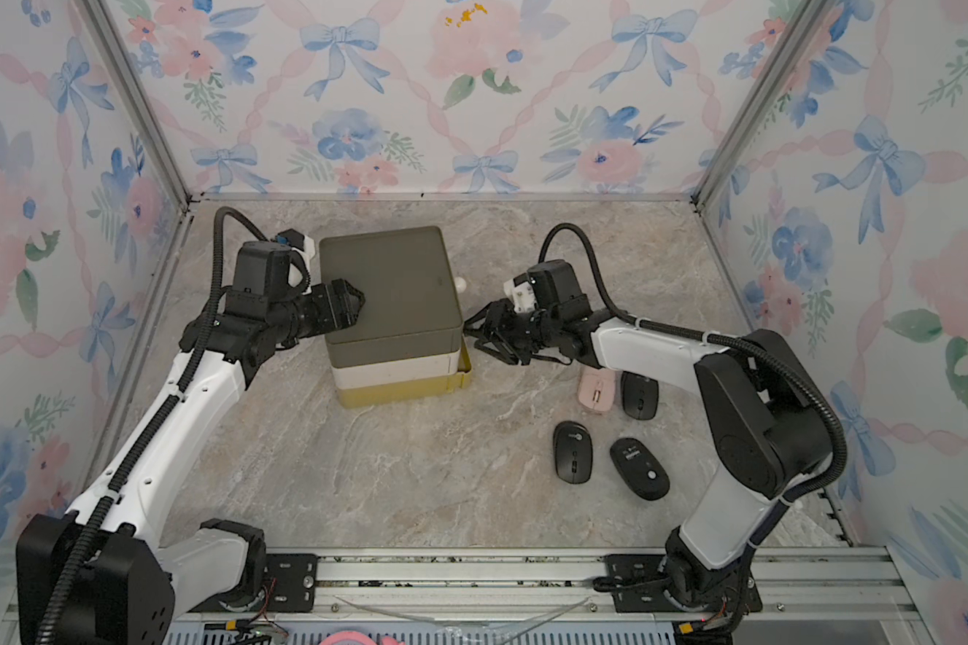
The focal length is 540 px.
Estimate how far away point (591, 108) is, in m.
1.103
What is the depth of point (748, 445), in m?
0.488
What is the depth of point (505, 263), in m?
1.126
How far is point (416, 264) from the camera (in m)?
0.848
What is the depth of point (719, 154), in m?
1.169
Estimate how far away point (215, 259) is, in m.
0.564
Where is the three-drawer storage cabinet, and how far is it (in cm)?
(406, 339), 77.3 cm
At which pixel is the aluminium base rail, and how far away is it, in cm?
(822, 585), 77.6 cm
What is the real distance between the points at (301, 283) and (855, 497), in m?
0.912
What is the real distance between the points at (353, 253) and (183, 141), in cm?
54.5
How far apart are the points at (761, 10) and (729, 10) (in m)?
0.057
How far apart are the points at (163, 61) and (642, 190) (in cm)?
105.5
